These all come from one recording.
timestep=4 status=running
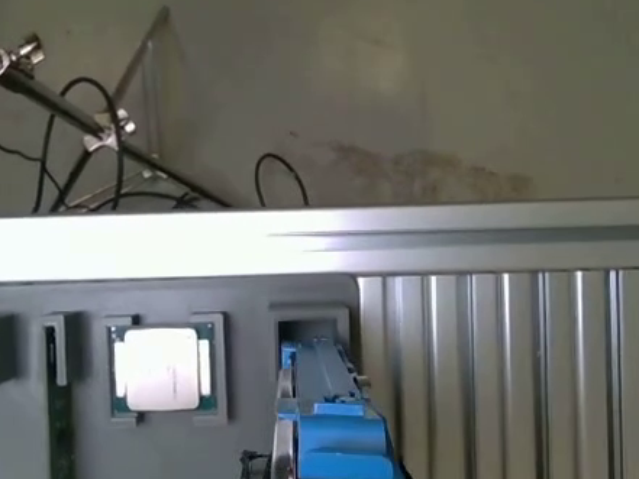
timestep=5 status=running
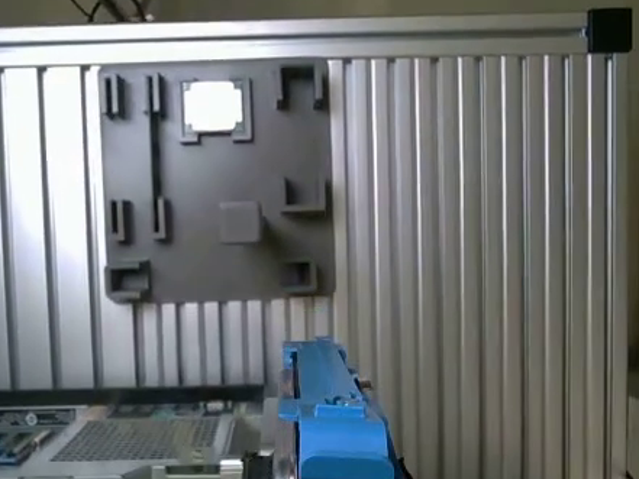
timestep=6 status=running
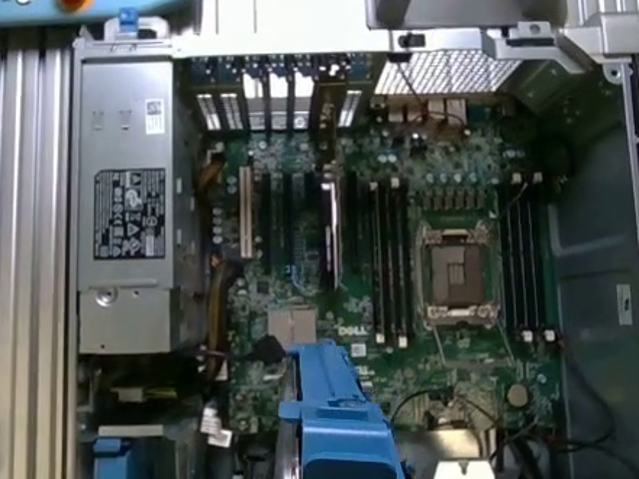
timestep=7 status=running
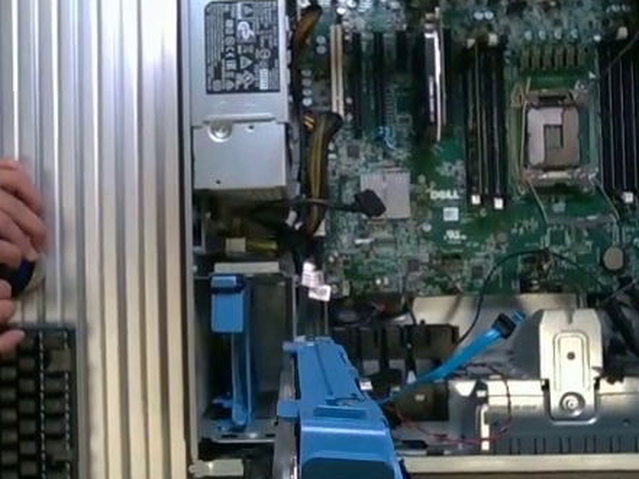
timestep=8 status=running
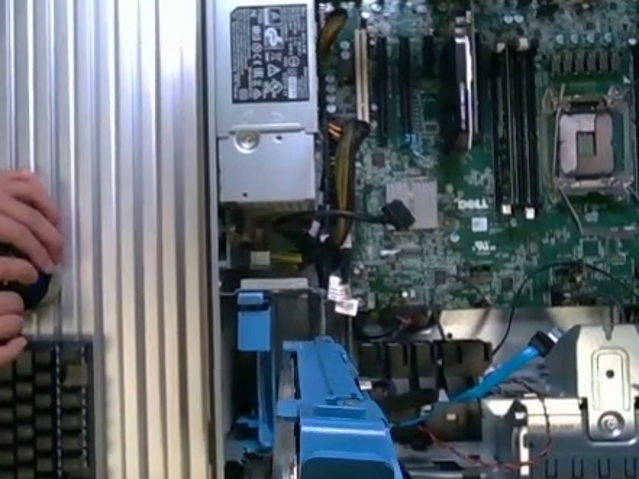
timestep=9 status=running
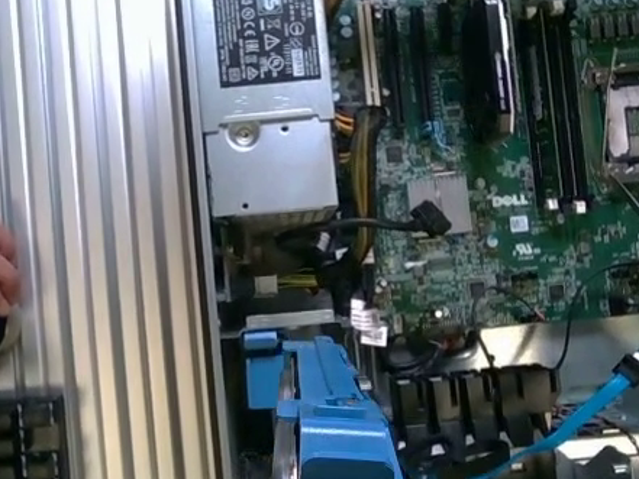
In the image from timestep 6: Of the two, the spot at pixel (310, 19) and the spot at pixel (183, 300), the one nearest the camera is the spot at pixel (183, 300).
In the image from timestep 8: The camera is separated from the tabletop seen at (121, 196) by 21.3 inches.
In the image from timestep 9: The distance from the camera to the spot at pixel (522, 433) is 13.8 inches.
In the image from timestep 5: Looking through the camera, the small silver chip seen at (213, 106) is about 19.6 inches away.
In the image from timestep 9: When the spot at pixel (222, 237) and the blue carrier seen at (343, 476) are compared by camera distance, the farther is the spot at pixel (222, 237).
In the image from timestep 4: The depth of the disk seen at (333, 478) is 4.0 inches.
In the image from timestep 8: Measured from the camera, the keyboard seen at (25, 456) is 19.2 inches away.
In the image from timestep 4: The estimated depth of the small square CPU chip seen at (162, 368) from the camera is 11.2 inches.
